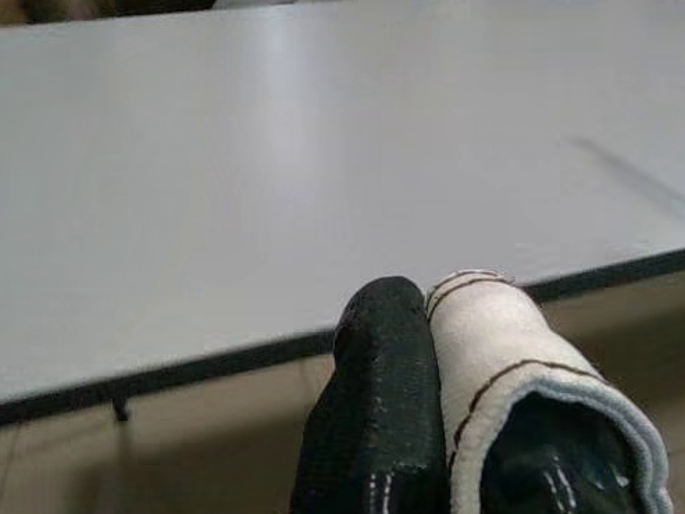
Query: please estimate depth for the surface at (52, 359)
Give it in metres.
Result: ~0.236 metres
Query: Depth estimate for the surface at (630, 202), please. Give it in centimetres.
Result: ~31.2 centimetres
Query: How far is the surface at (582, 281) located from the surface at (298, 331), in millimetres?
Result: ~135 millimetres
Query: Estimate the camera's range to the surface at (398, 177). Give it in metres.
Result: ~0.349 metres
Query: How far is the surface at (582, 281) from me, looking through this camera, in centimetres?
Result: ~26.1 centimetres
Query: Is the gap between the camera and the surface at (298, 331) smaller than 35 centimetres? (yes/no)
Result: Yes
